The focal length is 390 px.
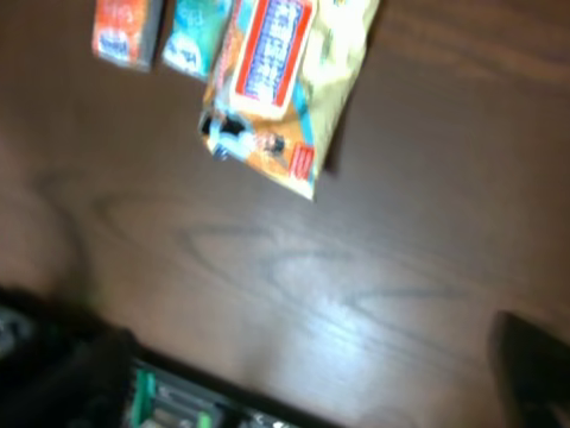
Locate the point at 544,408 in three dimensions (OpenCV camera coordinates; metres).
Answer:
(0.056, 0.042, 0.080)

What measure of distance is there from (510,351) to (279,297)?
1.067 feet

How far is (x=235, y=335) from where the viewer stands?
17.16 inches

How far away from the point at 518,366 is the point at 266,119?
269 millimetres

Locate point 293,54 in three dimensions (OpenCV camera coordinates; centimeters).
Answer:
(0.7, -12.6, 30.2)

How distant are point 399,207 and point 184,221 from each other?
0.737 feet

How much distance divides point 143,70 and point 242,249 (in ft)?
0.67

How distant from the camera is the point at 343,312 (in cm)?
38.5

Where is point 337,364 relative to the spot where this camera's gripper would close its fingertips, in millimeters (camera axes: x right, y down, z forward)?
(51, 124, 308)

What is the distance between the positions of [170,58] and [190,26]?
0.117 feet

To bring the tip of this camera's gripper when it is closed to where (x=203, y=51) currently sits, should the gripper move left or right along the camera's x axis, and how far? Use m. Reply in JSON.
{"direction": "left", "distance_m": 0.073}

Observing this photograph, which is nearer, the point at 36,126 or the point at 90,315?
the point at 36,126

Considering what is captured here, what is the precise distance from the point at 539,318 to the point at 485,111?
0.612 ft

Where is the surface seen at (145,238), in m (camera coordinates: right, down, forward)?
(-0.157, 0.027, 0.442)

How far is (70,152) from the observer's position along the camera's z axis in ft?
1.46

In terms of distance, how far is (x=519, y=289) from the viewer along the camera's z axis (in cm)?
32.5

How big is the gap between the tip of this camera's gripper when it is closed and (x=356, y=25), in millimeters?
268

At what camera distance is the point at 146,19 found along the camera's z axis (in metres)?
0.35

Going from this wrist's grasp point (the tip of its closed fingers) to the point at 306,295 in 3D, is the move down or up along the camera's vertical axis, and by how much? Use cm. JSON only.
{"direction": "down", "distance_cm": 4.9}

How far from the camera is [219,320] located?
0.44 meters

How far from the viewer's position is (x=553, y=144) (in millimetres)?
289

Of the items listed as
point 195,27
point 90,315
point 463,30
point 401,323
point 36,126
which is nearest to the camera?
point 463,30

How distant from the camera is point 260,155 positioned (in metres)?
0.33

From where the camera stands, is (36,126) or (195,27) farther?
(36,126)

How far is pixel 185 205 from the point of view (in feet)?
1.35

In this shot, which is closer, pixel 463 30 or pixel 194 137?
pixel 463 30

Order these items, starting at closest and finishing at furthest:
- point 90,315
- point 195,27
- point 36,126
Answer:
point 195,27 → point 36,126 → point 90,315
